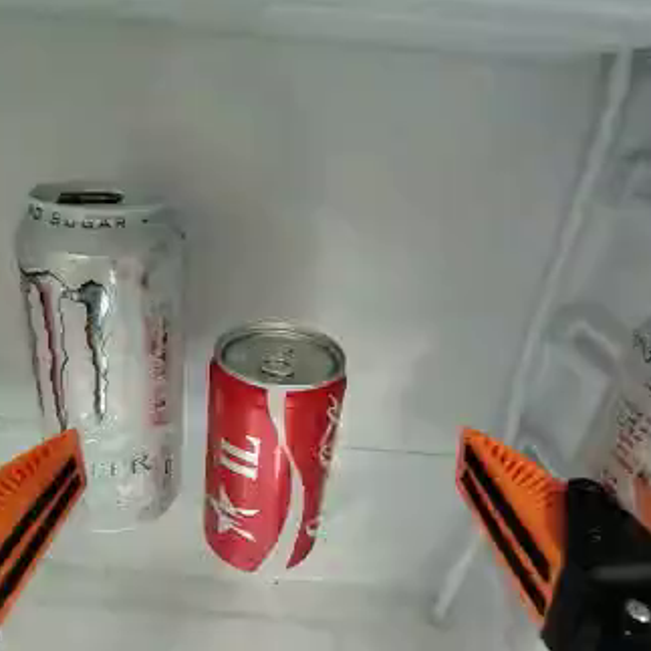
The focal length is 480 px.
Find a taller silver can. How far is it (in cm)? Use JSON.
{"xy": [101, 357], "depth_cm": 18.7}
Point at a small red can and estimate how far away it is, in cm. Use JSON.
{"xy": [277, 448], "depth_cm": 18.7}
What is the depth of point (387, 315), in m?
0.290
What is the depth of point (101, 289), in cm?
17.6
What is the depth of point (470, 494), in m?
0.171
